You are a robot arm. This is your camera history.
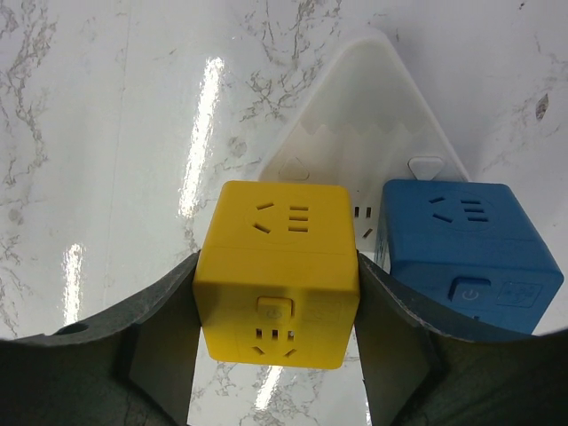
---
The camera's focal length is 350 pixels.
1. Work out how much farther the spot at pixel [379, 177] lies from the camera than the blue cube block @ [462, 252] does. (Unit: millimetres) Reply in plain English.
Relative to the camera, the spot at pixel [379, 177] is deeper than the blue cube block @ [462, 252] by 47 mm.
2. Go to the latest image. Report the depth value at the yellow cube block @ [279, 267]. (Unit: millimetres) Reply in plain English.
The depth of the yellow cube block @ [279, 267] is 123 mm.
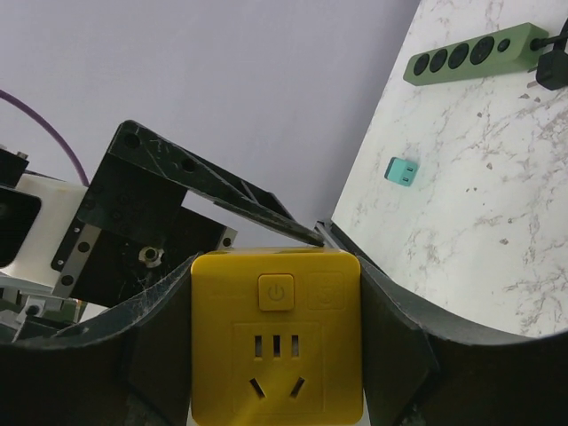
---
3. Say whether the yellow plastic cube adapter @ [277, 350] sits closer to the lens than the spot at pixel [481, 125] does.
yes
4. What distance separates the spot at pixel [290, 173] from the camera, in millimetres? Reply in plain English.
Measured from the camera, the spot at pixel [290, 173] is 820 mm away.
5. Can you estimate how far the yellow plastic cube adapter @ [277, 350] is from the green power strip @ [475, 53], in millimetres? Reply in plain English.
The yellow plastic cube adapter @ [277, 350] lies at a distance from the green power strip @ [475, 53] of about 516 mm.
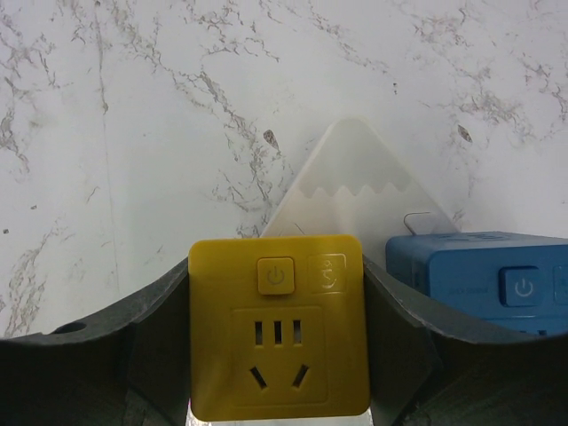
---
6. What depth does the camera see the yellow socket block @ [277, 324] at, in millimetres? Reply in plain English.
In camera coordinates, the yellow socket block @ [277, 324] has a depth of 120 mm.
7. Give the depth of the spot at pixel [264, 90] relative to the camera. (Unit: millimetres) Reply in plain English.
From the viewpoint of this photo, the spot at pixel [264, 90] is 243 mm away.
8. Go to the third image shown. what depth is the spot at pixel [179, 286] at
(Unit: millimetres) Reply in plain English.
The spot at pixel [179, 286] appears at a camera distance of 109 mm.
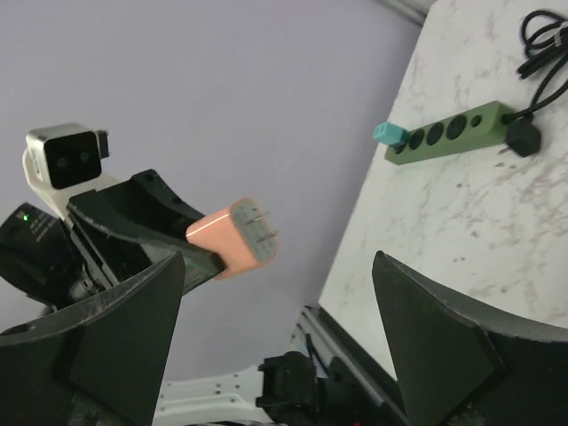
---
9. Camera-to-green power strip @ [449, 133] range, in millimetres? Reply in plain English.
The camera sees the green power strip @ [449, 133] at a depth of 483 mm.
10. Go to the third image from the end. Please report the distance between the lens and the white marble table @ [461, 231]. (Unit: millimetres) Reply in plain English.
The camera sees the white marble table @ [461, 231] at a depth of 463 mm.
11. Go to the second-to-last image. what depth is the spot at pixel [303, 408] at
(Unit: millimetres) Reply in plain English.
The spot at pixel [303, 408] lies at roughly 114 mm from the camera.
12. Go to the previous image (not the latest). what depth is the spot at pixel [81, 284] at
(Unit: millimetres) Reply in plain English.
The camera sees the spot at pixel [81, 284] at a depth of 215 mm.
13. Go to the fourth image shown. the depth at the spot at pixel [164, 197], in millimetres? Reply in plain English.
The spot at pixel [164, 197] sits 272 mm from the camera.
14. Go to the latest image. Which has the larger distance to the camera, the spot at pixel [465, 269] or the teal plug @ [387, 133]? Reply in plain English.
Comparing the spot at pixel [465, 269] with the teal plug @ [387, 133], the object at greater depth is the teal plug @ [387, 133].
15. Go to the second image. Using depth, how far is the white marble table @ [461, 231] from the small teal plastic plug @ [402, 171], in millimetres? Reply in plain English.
distance from the white marble table @ [461, 231] to the small teal plastic plug @ [402, 171] is roughly 152 mm
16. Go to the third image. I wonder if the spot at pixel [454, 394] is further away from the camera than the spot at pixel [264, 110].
no
